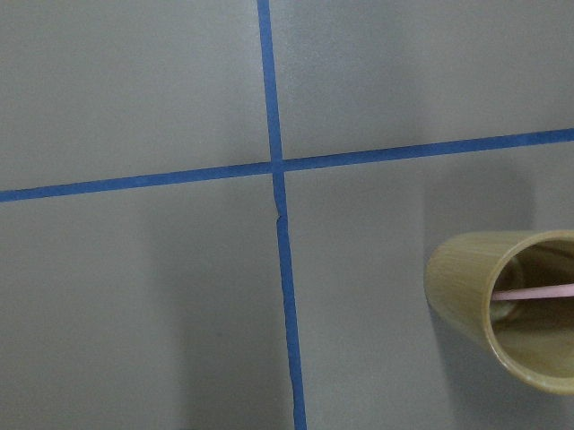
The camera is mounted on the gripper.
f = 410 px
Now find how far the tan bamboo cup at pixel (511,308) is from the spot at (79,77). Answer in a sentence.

In the real scene, the spot at (79,77) and the tan bamboo cup at pixel (511,308) are separated by 414 millimeters, point to point.

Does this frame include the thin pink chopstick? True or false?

True

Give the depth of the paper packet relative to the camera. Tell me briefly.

No paper packet in view, so I can't say.

